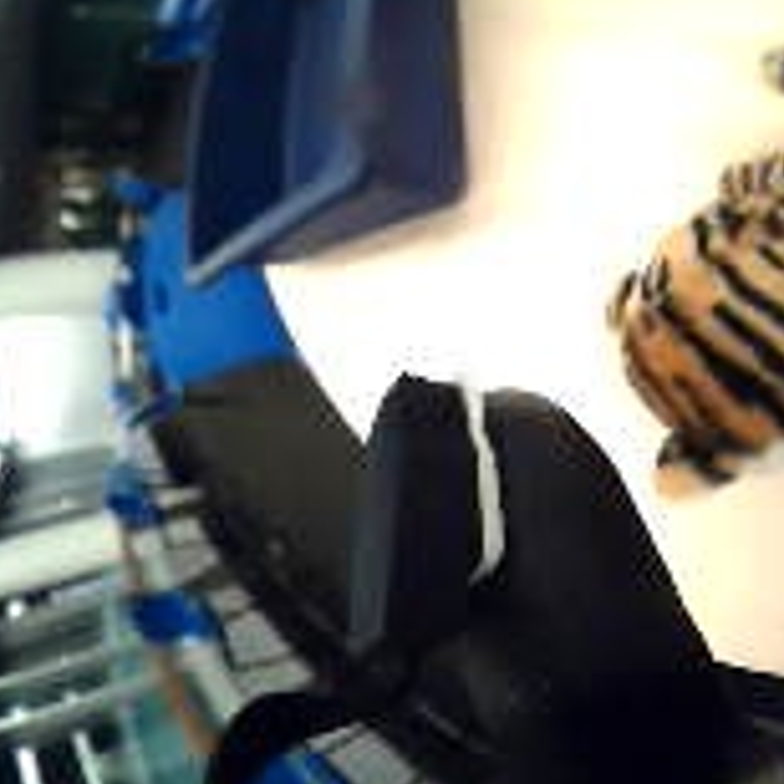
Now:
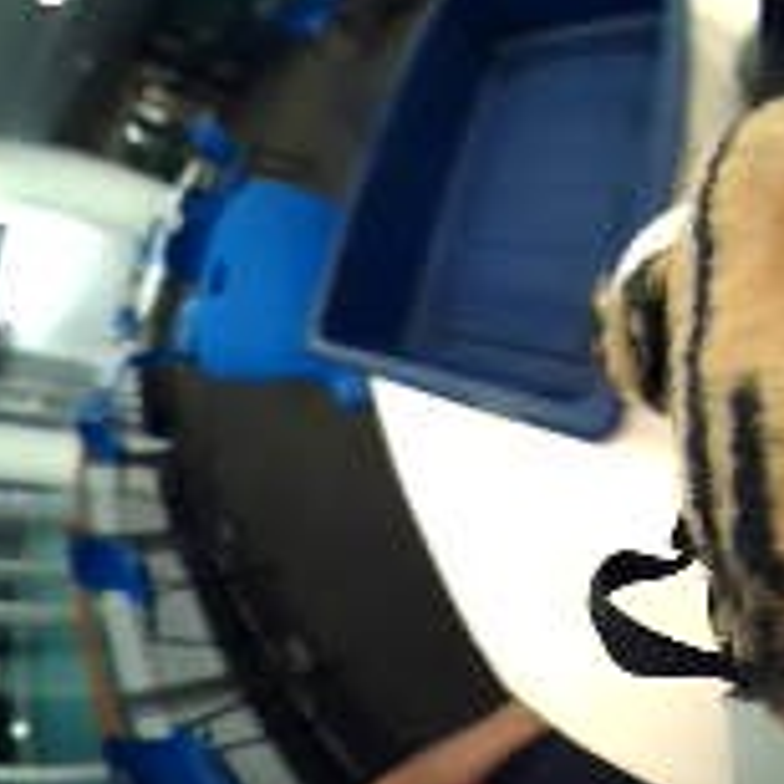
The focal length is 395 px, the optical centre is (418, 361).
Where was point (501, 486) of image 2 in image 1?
[391, 337]
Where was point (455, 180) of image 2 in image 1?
[291, 100]
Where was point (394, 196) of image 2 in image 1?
[233, 130]
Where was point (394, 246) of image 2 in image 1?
[246, 172]
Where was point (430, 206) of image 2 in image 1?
[272, 129]
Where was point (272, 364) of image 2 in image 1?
[228, 353]
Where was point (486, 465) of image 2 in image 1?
[373, 325]
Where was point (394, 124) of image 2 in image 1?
[216, 74]
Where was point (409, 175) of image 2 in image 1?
[243, 109]
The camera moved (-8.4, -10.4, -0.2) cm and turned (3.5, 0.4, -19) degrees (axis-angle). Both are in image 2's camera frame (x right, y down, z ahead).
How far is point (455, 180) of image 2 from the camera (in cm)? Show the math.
Same point in image 1: (291, 100)
Lens distortion: too large to triangulate
Estimated depth ≈ 39.4 cm
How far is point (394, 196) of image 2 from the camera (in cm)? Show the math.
Same point in image 1: (233, 130)
Lens distortion: too large to triangulate
Estimated depth ≈ 35.7 cm
